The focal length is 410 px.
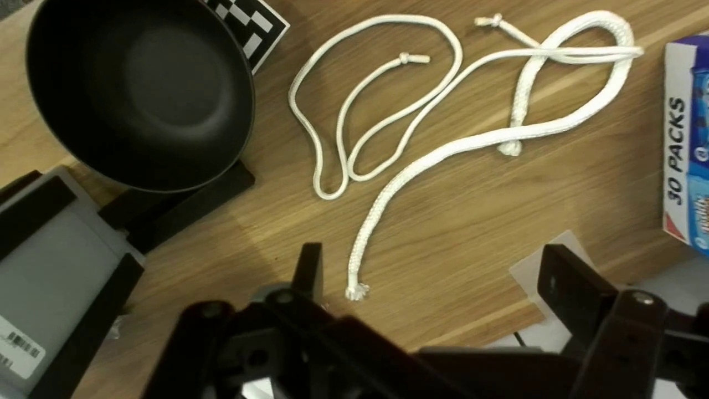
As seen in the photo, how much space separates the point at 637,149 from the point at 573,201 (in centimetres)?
9.0

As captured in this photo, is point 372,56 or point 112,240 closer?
point 372,56

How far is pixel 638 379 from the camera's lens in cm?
7.9

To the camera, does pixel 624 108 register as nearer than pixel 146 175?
No

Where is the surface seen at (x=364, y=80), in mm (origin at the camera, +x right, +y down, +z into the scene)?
(8, -119, 399)

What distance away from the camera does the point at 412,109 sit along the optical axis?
0.417 meters

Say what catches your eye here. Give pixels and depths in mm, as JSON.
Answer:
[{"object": "black pan", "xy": [138, 93], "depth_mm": 382}]

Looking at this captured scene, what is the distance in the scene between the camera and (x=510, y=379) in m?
0.087

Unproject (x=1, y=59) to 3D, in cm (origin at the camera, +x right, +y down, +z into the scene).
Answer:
(-31.6, -12.7, 36.2)

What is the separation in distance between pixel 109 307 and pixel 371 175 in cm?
29.4

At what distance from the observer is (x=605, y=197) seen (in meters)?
0.499

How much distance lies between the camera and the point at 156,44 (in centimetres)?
36.5

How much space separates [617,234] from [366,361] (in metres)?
0.558

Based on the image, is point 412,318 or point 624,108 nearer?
point 624,108

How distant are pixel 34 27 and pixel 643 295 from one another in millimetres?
405

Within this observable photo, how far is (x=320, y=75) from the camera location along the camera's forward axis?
397mm

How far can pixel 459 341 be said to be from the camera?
0.592 meters

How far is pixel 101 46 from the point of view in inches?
14.02
